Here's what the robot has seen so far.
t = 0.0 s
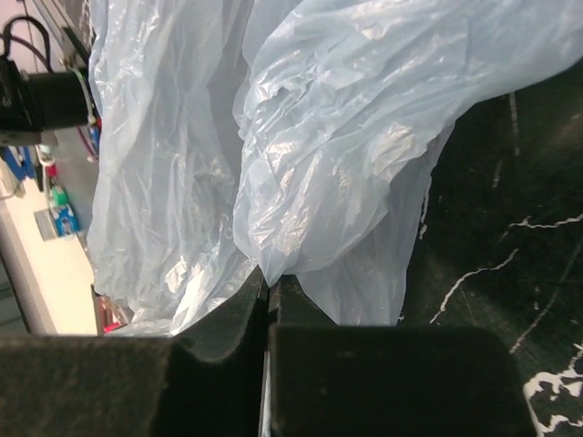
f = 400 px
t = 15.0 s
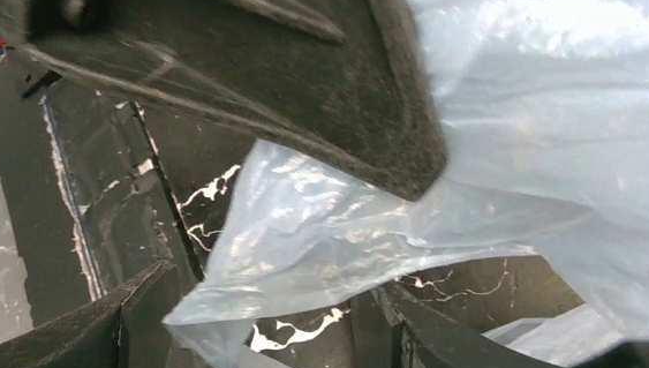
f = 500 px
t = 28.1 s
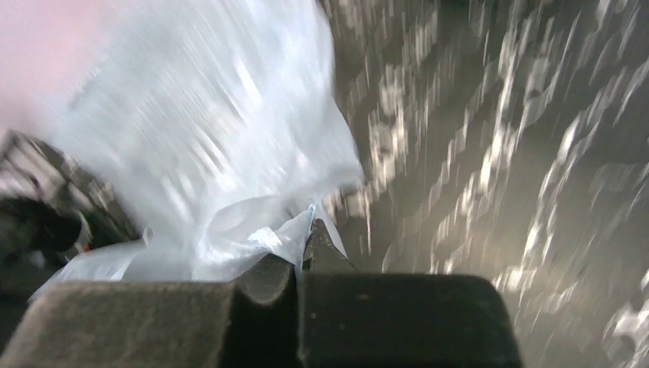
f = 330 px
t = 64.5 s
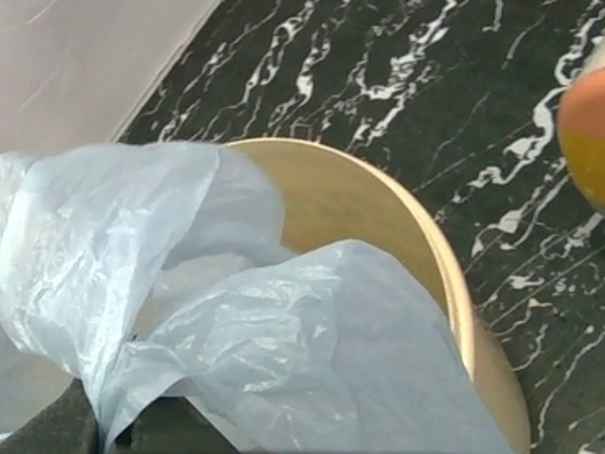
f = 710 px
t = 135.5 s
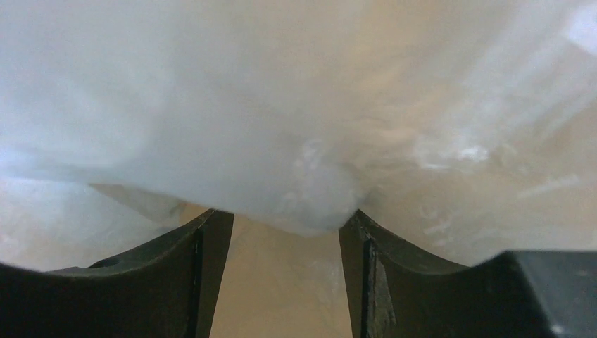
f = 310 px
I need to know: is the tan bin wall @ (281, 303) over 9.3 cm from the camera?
yes
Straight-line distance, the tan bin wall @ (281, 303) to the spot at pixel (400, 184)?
9.5 cm
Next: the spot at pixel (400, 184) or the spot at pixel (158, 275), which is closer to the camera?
the spot at pixel (158, 275)
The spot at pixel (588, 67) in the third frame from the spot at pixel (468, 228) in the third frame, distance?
21.3 cm
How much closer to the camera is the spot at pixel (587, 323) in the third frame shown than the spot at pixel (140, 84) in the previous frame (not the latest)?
55.0 cm
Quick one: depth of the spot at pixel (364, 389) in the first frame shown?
3.0 cm
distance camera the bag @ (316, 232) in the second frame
10.5 cm
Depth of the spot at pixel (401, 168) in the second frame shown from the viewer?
9.6 cm
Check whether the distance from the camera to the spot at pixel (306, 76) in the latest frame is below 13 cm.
no
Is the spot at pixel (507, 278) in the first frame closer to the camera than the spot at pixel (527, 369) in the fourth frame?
yes
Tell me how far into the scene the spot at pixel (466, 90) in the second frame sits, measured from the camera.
9.1 cm
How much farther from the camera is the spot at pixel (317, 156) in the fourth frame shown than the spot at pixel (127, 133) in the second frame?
5.4 cm
